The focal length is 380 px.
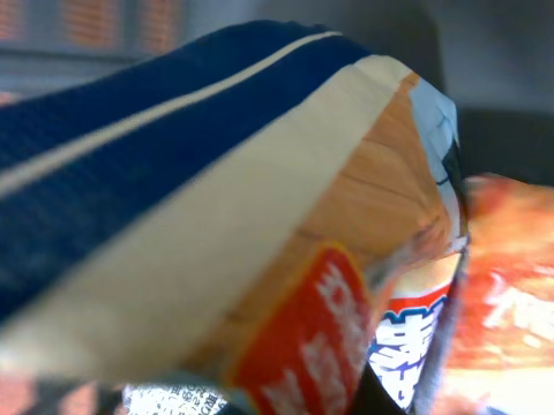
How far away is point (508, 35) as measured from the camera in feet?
0.391

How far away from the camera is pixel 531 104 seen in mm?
123

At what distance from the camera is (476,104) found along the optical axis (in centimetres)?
12.9

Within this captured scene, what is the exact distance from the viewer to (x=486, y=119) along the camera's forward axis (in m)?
0.129

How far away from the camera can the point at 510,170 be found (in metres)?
0.131

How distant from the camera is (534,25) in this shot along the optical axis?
116 millimetres

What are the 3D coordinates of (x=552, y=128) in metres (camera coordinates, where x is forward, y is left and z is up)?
(0.123, -0.097, 0.028)

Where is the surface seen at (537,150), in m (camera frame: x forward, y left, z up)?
(0.127, -0.094, 0.021)

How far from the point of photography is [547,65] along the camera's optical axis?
0.118 m

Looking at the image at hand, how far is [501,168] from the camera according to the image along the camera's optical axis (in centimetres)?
13.2

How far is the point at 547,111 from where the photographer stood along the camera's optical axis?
122mm
